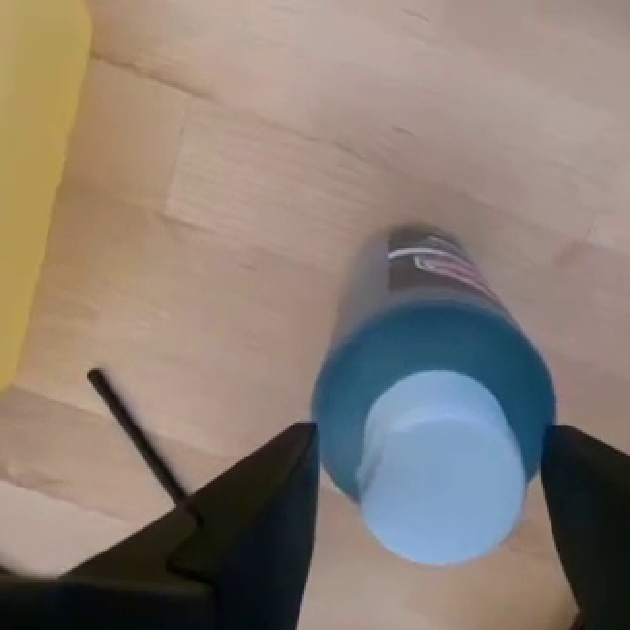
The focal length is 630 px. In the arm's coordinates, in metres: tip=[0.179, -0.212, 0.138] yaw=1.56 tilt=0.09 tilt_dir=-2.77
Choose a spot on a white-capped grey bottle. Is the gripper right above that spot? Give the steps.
White-capped grey bottle: pixel (435, 388)
Spot straight below the gripper: (440, 451)
Gap right in the picture ≈ -0.001 m
Gap up in the picture ≈ 0.012 m
Picture right, in the arm's axes = (cos(yaw), sin(yaw)) = (cos(1.56), sin(1.56)) = (0.011, 1.000)
Picture up, in the arm's axes = (-sin(yaw), cos(yaw)) = (-1.000, 0.011)
Move = gap right * picture right + gap up * picture up = -0.001 * (0.011, 1.000) + 0.012 * (-1.000, 0.011) = (-0.012, -0.001) m
New position = tip + move = (0.179, -0.212) + (-0.012, -0.001) = (0.167, -0.213) m
Distance to move = sqrt((-0.012)^2 + (-0.001)^2) = 0.012 m
Lined up (within 0.02 m)? 0.012 < 0.02, so yes
